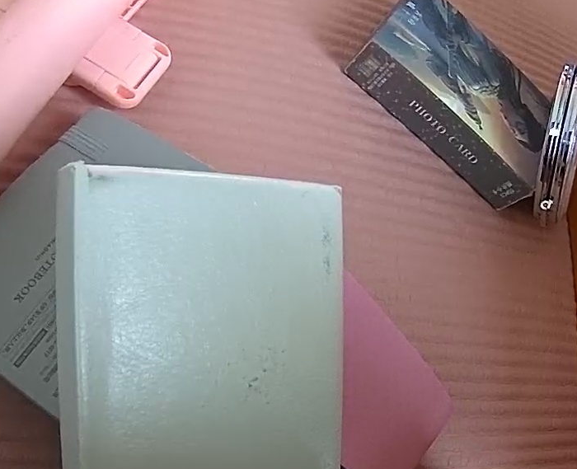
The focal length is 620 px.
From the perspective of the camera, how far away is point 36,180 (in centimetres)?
16.1

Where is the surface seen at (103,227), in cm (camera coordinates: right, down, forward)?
(-2.7, -0.1, 8.9)

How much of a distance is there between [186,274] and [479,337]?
0.540 feet

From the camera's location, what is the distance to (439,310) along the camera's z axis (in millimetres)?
223

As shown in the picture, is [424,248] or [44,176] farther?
[424,248]

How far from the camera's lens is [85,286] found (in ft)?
0.288

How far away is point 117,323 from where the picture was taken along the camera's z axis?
0.089 metres

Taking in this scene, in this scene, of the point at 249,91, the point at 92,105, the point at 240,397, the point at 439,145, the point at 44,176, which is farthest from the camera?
the point at 439,145

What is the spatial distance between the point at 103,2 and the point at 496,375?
0.623ft

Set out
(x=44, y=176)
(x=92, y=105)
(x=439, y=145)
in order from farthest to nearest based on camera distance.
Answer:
(x=439, y=145) → (x=92, y=105) → (x=44, y=176)

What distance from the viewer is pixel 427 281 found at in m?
0.224

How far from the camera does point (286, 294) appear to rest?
0.100 metres

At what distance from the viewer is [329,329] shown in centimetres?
10.5

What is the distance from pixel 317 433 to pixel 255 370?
0.064ft

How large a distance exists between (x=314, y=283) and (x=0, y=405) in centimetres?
10.2

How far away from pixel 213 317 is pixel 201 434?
0.019 metres

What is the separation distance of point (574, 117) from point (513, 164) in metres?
0.032

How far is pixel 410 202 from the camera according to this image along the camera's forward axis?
0.764 feet

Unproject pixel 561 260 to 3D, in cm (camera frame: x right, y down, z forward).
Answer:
(12.5, 0.8, 26.3)

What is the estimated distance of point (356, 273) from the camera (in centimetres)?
21.2

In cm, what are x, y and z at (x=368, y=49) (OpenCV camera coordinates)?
(3.1, -7.0, 22.4)

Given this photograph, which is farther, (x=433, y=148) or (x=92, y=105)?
(x=433, y=148)

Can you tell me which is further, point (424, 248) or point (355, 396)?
point (424, 248)
